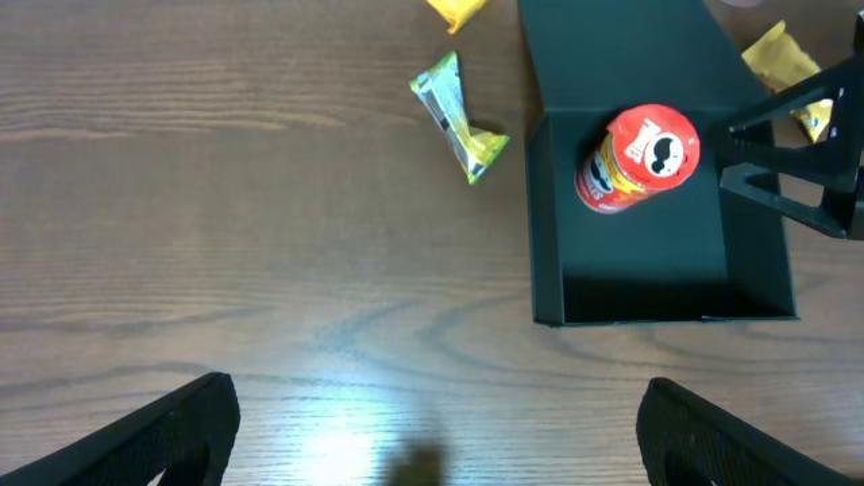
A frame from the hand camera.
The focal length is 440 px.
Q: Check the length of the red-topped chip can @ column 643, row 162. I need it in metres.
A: 0.107 meters
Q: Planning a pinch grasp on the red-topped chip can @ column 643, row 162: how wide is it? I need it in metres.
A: 0.069 meters
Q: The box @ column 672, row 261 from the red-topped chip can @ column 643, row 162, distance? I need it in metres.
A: 0.140 meters
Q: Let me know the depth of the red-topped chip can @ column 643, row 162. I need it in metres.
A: 0.345 meters
